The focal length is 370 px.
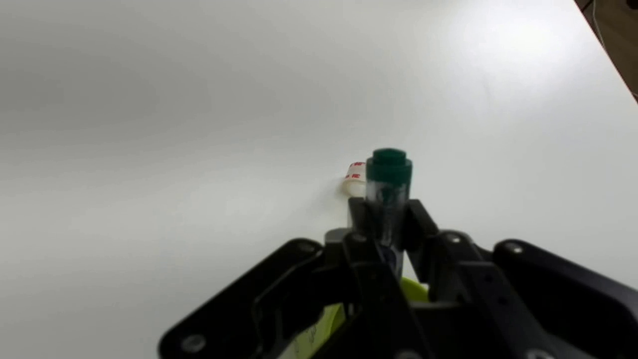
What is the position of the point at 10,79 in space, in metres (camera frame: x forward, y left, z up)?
(0.292, 0.247, 0.081)

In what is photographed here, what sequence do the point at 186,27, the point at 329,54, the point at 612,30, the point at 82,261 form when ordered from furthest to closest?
the point at 612,30
the point at 329,54
the point at 186,27
the point at 82,261

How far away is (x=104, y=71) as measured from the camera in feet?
1.039

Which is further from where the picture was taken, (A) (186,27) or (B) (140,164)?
(A) (186,27)

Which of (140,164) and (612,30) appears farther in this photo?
(612,30)

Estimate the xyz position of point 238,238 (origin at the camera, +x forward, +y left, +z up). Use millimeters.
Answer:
(308, 70, -48)

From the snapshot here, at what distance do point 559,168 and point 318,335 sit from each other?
38.1 cm

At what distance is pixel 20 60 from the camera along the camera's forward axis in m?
0.298

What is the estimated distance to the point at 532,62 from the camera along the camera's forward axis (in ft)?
1.619

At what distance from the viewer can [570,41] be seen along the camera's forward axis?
534 mm

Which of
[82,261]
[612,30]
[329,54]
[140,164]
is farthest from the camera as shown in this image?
[612,30]

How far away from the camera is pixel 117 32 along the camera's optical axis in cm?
33.1

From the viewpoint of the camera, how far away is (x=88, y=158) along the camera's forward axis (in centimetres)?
29.2

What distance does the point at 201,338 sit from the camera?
0.083 metres

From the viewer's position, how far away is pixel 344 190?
0.349 m

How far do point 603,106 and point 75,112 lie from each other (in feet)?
2.059

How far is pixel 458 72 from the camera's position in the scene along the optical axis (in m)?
0.448

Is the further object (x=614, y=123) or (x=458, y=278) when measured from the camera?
(x=614, y=123)

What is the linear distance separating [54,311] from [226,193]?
14.5 cm

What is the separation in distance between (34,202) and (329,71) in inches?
11.26

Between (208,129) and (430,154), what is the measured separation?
230 mm

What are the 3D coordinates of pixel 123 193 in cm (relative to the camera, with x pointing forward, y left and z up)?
(29.3, 15.7, -0.9)

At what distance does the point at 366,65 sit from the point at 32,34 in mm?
311
